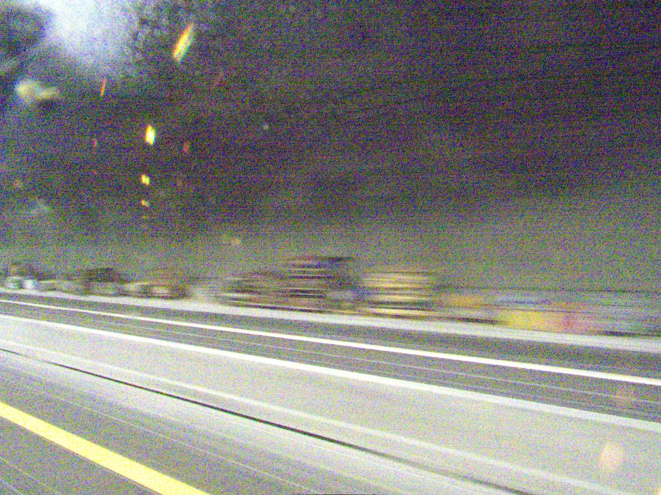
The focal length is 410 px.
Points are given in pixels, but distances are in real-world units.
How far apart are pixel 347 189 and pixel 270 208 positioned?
297 centimetres

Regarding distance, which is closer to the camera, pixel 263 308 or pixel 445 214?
pixel 445 214

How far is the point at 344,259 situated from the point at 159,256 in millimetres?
8745

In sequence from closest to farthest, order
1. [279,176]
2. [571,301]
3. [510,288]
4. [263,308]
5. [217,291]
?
[571,301]
[510,288]
[263,308]
[279,176]
[217,291]

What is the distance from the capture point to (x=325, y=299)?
10.6m

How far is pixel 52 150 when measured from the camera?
1714 cm

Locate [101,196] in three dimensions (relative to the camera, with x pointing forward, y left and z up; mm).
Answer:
(17961, 10020, 2119)

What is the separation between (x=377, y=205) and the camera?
11144 mm

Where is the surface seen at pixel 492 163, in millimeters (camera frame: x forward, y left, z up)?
(9336, -3735, 1860)

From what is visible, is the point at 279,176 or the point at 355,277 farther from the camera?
the point at 279,176

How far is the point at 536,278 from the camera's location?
9060 millimetres

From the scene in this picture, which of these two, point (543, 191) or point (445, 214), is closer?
point (543, 191)

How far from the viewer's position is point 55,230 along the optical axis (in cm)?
2124

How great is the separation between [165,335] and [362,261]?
18.4 feet

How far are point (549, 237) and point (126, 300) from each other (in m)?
13.4

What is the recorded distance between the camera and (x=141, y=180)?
15.9m

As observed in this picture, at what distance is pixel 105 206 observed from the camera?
1811 cm

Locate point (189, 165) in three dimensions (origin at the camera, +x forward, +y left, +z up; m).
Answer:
(14.13, 4.88, 2.72)

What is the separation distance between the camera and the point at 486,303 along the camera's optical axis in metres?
9.54

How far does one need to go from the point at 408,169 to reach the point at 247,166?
527 centimetres

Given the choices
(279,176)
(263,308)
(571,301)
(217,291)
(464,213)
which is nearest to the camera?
(571,301)

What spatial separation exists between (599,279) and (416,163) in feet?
15.5

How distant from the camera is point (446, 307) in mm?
8937
